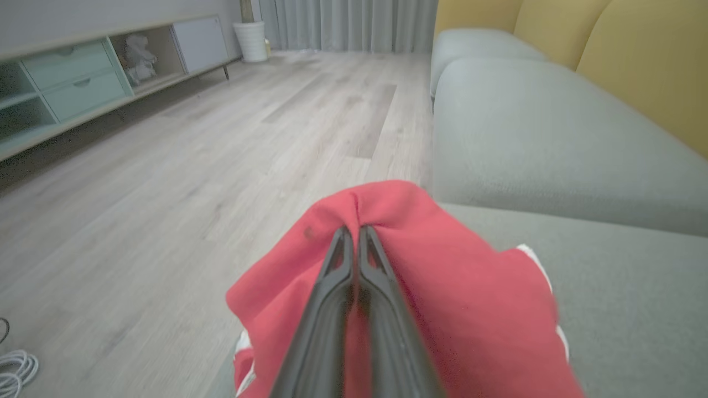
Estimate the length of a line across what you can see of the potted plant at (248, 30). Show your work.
Actual size ≈ 29.2 cm
Endpoints: (235, 32), (264, 29)
Size in pixels = √((264 - 235)² + (32 - 29)²) = 29 px
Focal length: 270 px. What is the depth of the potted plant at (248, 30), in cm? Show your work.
Distance from the camera = focal length × actual size / size in pixels = 270 × 29.2 / 29 = 271.9 cm
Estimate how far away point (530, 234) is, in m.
0.344
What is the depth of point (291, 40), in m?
3.393
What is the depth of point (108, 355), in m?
0.588
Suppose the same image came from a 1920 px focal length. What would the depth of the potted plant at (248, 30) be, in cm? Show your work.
Distance from the camera = focal length × actual size / size in pixels = 1920 × 29.2 / 29 = 1933.2 cm
